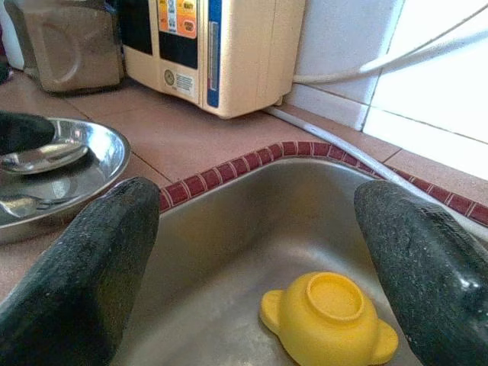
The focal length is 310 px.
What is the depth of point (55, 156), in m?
0.268
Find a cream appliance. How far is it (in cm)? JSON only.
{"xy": [223, 55], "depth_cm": 31.7}
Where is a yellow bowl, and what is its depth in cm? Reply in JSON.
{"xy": [325, 323], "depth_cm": 28.7}
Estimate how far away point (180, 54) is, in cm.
35.5
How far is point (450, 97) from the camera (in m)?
0.328
